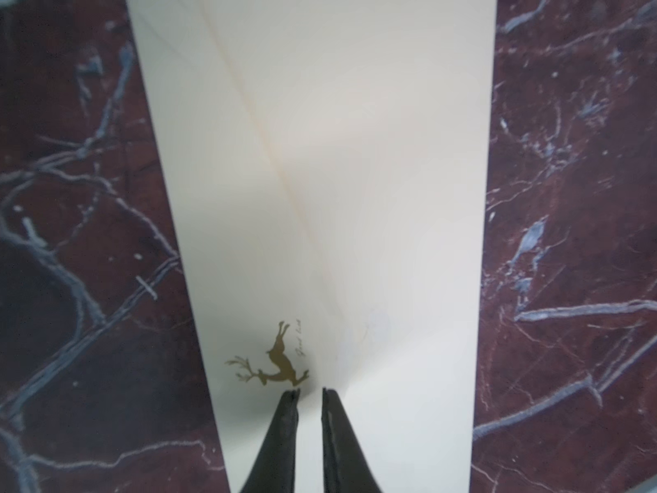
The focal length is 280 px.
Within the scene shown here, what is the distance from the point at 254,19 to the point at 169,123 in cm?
3.7

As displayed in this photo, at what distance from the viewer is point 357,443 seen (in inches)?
2.77

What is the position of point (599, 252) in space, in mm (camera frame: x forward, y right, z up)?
(127, 115, -2)

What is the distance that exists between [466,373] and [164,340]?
124 mm

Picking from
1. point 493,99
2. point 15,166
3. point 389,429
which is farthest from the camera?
point 389,429

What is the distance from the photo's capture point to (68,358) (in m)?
0.09

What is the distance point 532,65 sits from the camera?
101 mm

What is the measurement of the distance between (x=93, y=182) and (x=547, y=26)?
0.15 m

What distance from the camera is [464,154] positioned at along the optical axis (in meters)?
0.10

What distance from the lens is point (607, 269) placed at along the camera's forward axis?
0.13m

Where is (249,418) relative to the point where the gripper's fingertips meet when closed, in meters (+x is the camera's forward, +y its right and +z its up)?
(0.011, -0.024, -0.013)

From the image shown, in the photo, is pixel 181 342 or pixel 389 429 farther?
pixel 389 429

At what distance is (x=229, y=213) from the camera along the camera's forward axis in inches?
3.45

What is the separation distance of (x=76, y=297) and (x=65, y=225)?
0.02 metres

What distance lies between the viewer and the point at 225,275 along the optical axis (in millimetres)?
92

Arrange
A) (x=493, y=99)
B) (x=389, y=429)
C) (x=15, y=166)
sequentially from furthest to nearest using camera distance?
(x=389, y=429)
(x=493, y=99)
(x=15, y=166)

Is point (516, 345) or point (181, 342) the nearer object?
point (181, 342)

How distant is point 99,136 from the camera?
7.5cm

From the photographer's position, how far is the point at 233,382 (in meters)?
0.10

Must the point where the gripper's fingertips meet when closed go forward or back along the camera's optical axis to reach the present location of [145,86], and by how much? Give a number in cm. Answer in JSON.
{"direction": "back", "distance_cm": 2.0}

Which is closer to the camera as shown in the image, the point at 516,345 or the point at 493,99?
the point at 493,99

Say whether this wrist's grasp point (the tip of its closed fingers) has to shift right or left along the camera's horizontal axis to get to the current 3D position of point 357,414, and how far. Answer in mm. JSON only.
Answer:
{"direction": "right", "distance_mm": 19}

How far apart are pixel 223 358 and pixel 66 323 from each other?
5.2 cm

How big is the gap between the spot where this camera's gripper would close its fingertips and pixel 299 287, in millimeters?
37

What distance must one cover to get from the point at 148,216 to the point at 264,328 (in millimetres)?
52

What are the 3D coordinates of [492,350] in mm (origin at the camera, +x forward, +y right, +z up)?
(126, 71, -43)

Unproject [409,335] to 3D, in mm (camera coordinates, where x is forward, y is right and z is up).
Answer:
(115, 32, -34)
